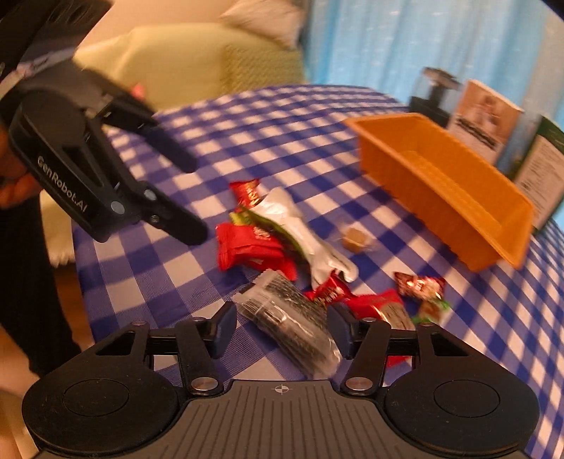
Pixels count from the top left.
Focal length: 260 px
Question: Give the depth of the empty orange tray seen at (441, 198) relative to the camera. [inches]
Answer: 9.6 inches

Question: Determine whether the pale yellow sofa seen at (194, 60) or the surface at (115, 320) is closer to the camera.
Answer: The surface at (115, 320)

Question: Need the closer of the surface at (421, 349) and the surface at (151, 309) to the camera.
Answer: The surface at (421, 349)

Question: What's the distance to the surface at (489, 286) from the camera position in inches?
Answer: 9.5 inches

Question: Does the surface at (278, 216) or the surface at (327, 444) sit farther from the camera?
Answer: The surface at (278, 216)

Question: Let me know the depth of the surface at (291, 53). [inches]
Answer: 45.2 inches

